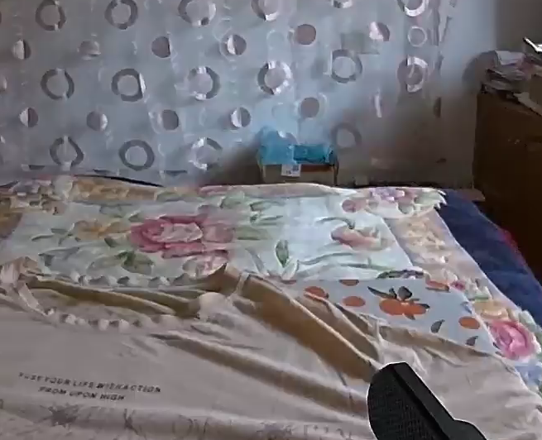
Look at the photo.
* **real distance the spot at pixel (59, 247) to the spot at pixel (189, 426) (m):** 0.94
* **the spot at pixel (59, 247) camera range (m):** 1.13
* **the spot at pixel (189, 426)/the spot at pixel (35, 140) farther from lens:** spot at pixel (35, 140)
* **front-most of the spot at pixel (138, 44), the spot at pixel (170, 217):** spot at pixel (170, 217)
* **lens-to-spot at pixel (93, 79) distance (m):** 2.02
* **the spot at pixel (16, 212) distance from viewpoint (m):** 1.26
